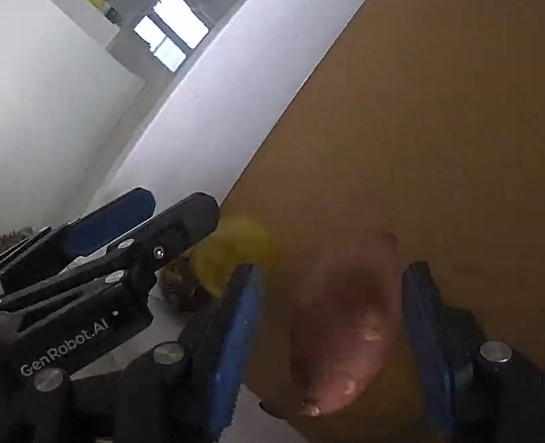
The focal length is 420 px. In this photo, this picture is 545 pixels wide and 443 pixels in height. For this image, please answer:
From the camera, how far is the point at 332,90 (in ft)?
1.026

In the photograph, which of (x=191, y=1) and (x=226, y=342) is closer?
(x=226, y=342)

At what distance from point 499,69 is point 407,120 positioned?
7.3 centimetres

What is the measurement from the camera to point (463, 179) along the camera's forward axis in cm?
21.9

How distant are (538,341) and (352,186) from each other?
15.0 centimetres

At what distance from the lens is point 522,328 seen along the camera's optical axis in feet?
0.553

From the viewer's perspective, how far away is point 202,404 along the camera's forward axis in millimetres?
71

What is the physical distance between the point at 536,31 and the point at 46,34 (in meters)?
1.819

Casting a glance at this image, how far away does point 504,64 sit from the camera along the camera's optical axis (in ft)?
0.751

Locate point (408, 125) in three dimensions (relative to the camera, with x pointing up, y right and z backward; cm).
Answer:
(6.2, 8.9, -25.7)

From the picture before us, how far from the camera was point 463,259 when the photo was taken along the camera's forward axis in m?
0.201

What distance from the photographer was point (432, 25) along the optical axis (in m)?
0.280

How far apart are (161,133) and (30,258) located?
0.126m

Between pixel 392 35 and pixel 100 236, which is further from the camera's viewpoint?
pixel 392 35

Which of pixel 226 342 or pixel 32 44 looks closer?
pixel 226 342

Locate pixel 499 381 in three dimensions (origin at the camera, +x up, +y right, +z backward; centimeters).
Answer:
(-3.1, 4.0, -6.4)

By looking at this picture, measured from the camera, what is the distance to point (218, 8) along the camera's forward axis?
2.063 m
